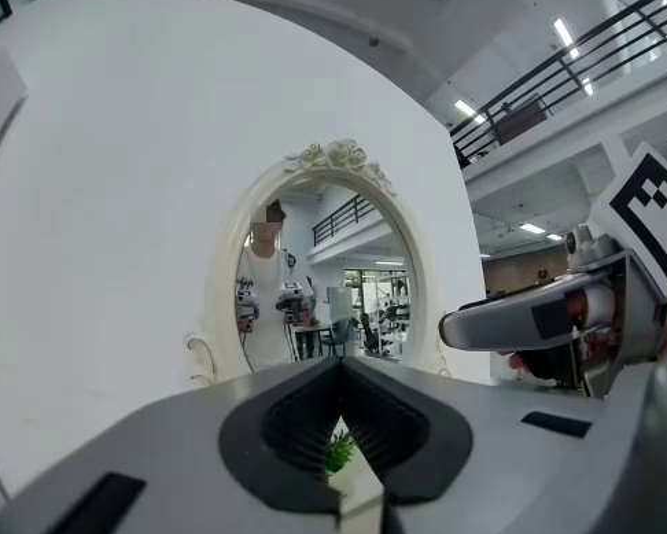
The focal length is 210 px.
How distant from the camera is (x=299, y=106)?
18.11 inches

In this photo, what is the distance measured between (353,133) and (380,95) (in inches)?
14.49

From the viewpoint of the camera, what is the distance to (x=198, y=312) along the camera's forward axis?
313 millimetres

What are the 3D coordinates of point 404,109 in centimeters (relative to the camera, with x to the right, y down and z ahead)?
(30.1, -68.1, 72.2)

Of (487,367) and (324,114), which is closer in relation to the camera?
(324,114)

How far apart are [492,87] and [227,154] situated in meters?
5.985

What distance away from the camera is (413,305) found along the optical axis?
54.2 centimetres

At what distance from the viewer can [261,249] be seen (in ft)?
1.288

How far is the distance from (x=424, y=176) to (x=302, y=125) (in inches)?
17.82

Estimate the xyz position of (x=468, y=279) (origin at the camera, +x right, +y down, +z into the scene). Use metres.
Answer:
(0.501, 0.051, 0.683)

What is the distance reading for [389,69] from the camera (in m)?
3.114

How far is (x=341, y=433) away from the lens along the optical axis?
308 millimetres

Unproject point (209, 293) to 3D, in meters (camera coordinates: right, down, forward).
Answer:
(-0.209, 0.046, 0.323)

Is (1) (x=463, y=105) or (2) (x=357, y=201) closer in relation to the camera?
(2) (x=357, y=201)

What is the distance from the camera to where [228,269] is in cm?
33.9

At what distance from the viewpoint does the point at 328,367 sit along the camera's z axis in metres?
0.099

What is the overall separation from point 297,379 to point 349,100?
2.497 feet

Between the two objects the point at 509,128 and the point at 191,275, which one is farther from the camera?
the point at 509,128

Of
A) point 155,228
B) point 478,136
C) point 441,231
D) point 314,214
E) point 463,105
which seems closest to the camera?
point 155,228

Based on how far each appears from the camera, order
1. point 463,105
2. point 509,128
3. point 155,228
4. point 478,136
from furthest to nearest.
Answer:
point 463,105
point 478,136
point 509,128
point 155,228

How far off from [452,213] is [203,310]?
2.696 feet

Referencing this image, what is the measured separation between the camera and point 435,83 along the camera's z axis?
3.216 metres

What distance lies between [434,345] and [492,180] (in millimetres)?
2810
